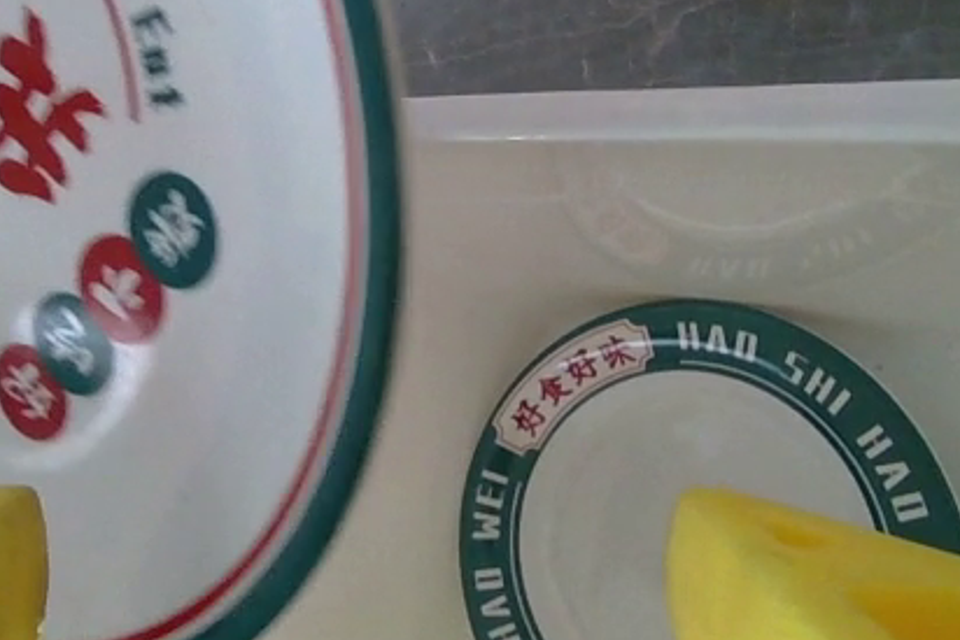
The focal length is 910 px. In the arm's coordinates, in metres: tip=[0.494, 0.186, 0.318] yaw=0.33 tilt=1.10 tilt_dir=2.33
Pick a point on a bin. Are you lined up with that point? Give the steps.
Bin: pixel (767, 117)
Going straight down, the gripper lands at: (911, 618)
Gap right in the picture ≈ 0.026 m, after correcting for the viewing angle (in raw pixels, the point is left of the landing spot)
Gap up in the picture ≈ 0.096 m
Picture right, in the arm's axes = (cos(yaw), sin(yaw)) = (cos(0.33), sin(0.33)) = (0.946, 0.324)
Picture up, in the arm's axes = (-sin(yaw), cos(yaw)) = (-0.324, 0.946)
Move = gap right * picture right + gap up * picture up = 0.026 * (0.946, 0.324) + 0.096 * (-0.324, 0.946) = (-0.007, 0.099) m
New position = tip + move = (0.494, 0.186) + (-0.007, 0.099) = (0.487, 0.285) m
Length of the move = sqrt((-0.007)^2 + 0.099^2) = 0.099 m
Lined up (within 0.02 m)? 0.099 >= 0.02, so no
